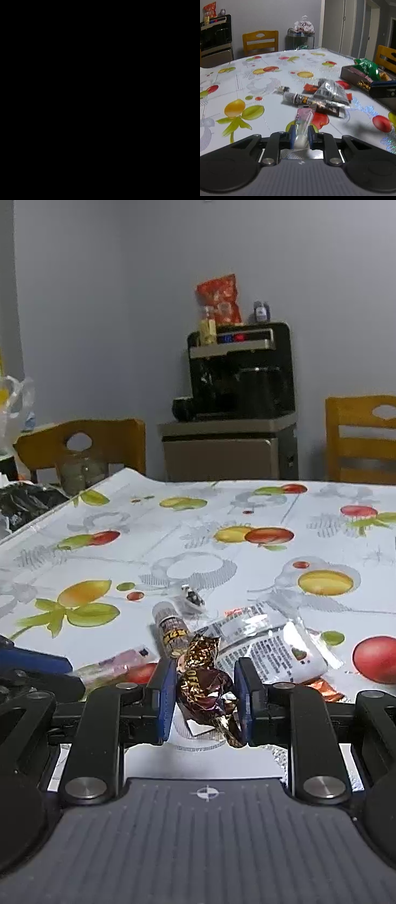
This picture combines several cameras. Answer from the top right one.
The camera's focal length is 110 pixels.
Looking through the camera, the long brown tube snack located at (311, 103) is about 9.0in away.
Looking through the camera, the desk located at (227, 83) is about 12.8in away.
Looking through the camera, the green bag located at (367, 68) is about 10.9in away.
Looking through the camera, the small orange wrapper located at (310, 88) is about 11.1in away.
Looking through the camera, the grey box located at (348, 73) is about 13.2in away.
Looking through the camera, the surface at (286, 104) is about 9.7in away.
